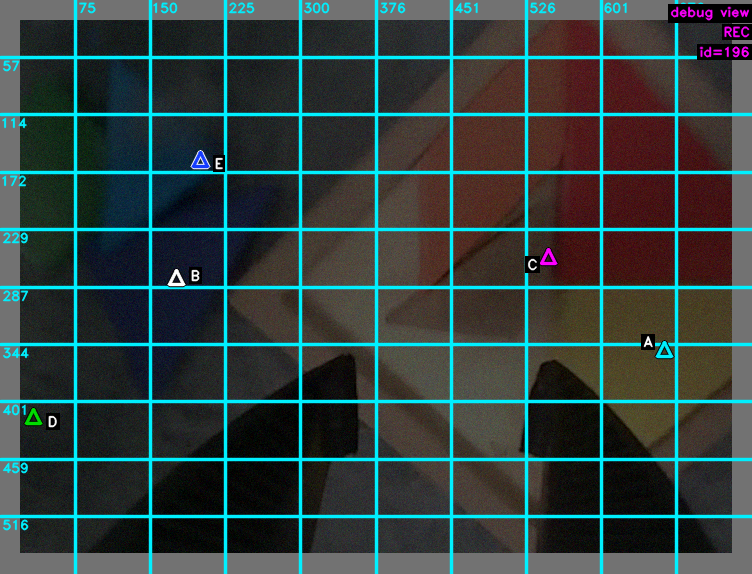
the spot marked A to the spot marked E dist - 0.133 meters.
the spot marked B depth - 0.170 meters.
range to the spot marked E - 0.164 meters.
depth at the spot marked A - 0.172 meters.
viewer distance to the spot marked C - 0.171 meters.
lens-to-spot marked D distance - 0.190 meters.
